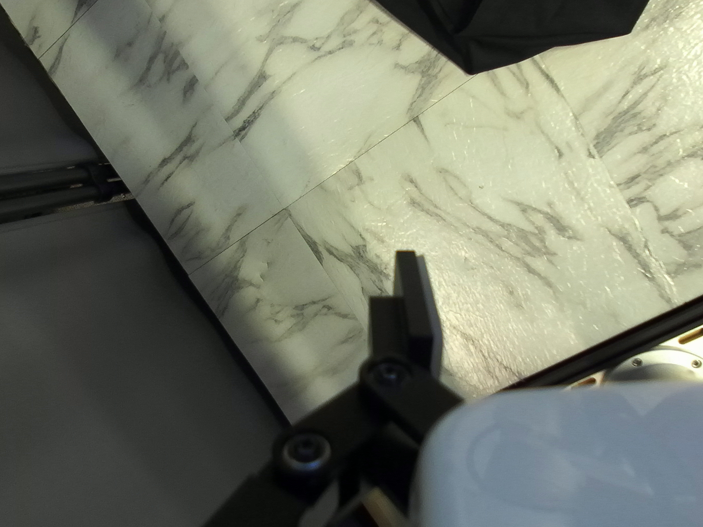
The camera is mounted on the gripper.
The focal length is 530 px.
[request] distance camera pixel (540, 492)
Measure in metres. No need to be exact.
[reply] 0.06 m.
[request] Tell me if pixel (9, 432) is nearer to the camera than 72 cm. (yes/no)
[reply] Yes.
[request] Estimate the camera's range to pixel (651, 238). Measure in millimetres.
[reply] 529 mm.
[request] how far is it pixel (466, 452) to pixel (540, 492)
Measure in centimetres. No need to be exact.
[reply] 1 cm.
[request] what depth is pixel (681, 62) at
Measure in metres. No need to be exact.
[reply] 0.49 m.
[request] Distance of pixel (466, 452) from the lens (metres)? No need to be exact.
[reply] 0.07 m.
